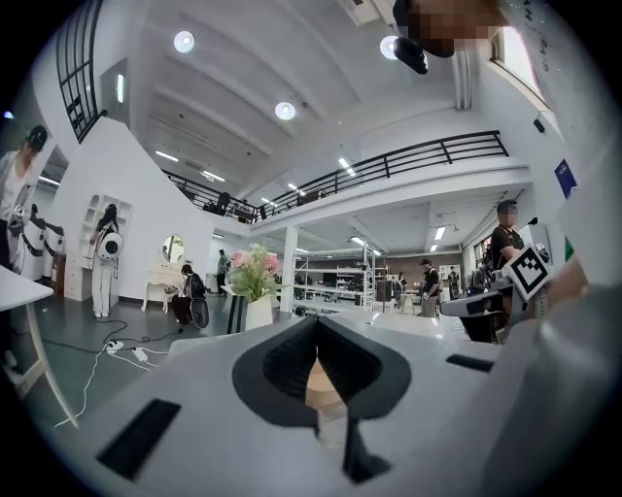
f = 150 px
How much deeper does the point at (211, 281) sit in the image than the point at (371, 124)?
1.33 m
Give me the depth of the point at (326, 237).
5.16 m
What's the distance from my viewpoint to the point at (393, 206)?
2.47 m
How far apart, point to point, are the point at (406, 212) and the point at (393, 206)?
1.02 m
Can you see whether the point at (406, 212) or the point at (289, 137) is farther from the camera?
the point at (289, 137)
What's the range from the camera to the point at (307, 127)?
4.23 m
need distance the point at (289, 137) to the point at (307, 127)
0.82 m
